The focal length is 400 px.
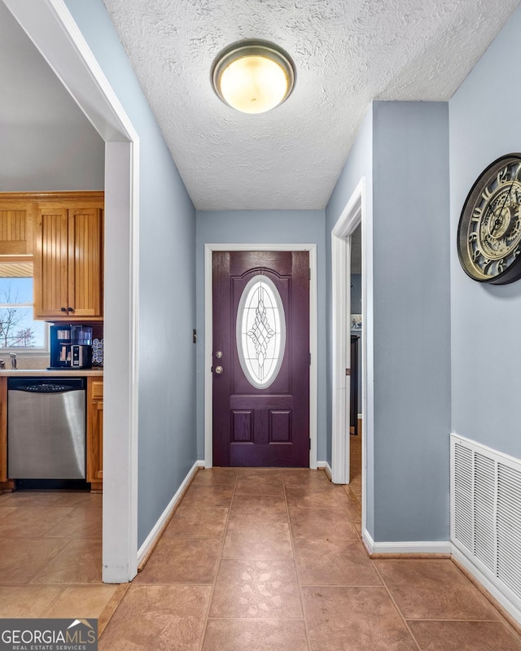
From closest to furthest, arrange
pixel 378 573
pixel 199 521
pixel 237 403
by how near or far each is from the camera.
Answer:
pixel 378 573, pixel 199 521, pixel 237 403

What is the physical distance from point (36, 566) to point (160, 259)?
176 cm

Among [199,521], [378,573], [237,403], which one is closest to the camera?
[378,573]

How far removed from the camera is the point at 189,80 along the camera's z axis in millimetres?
2016

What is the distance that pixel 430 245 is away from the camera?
7.18 feet

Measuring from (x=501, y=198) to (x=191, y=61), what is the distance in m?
1.53

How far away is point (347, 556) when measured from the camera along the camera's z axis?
216 centimetres

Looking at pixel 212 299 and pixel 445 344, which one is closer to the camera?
pixel 445 344

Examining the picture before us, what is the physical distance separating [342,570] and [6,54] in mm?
3016

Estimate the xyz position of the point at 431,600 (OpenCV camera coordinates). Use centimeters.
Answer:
(75, 121, 177)

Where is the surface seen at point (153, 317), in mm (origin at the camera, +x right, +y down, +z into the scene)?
(-615, -44, 2312)

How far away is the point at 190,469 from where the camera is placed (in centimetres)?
347

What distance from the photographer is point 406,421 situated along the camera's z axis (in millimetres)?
2164

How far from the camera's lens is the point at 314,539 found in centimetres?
235

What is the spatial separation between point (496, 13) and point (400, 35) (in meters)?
0.36

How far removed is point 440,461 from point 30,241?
3307mm

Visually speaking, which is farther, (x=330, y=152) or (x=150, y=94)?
(x=330, y=152)

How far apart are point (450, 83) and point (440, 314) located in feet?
3.91

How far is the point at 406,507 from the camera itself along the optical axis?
7.04ft

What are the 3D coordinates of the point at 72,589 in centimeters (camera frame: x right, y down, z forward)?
(-86, 120, 183)

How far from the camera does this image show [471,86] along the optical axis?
198cm

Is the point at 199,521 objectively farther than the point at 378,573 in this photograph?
Yes

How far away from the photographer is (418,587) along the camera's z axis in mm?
1864
